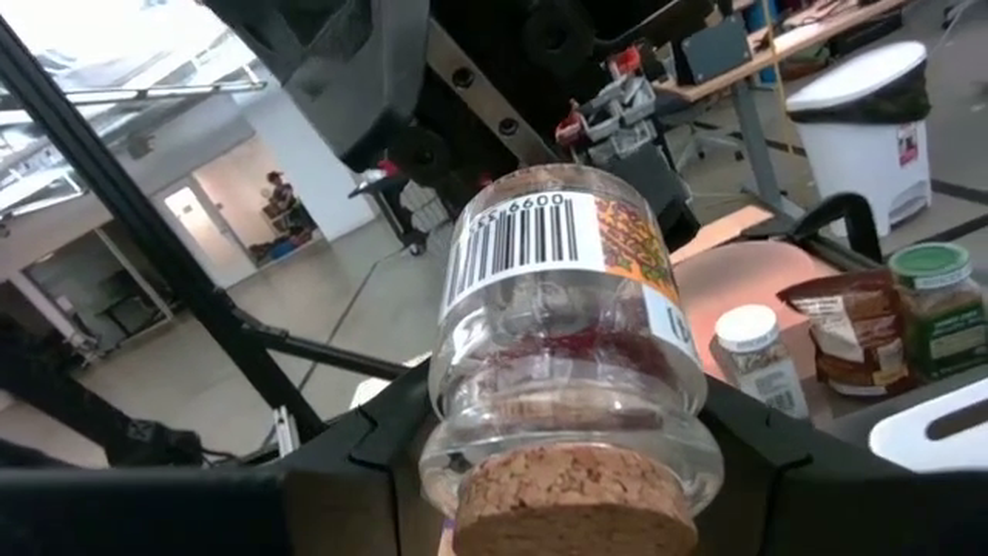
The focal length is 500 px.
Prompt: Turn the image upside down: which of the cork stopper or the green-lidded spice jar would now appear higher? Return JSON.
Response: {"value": "the cork stopper"}

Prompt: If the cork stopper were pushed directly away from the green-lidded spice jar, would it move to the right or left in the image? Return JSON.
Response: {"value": "left"}

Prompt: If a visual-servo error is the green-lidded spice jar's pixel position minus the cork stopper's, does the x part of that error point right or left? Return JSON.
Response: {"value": "right"}

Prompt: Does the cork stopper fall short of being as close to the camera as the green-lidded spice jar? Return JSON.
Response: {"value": "no"}

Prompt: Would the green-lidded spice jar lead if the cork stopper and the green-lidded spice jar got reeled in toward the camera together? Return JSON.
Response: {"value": "no"}

